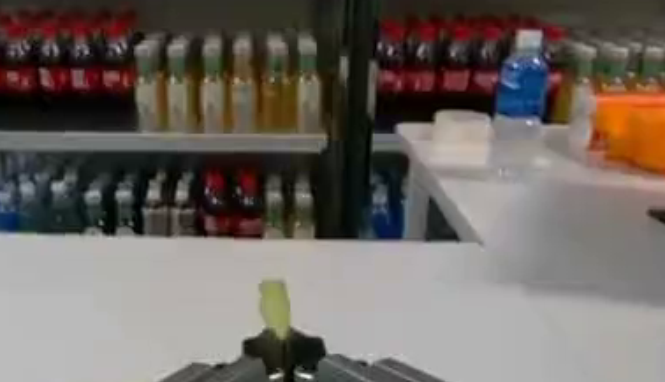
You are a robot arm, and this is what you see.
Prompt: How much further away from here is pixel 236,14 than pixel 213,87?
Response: Roughly 0.28 metres.

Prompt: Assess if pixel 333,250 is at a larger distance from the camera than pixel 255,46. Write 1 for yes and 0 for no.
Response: 0

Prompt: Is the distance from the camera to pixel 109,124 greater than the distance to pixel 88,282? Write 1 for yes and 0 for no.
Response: 1

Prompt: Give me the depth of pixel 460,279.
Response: Roughly 0.58 metres.

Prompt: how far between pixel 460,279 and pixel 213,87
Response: Roughly 0.88 metres.

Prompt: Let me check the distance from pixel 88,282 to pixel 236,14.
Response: Roughly 1.20 metres.

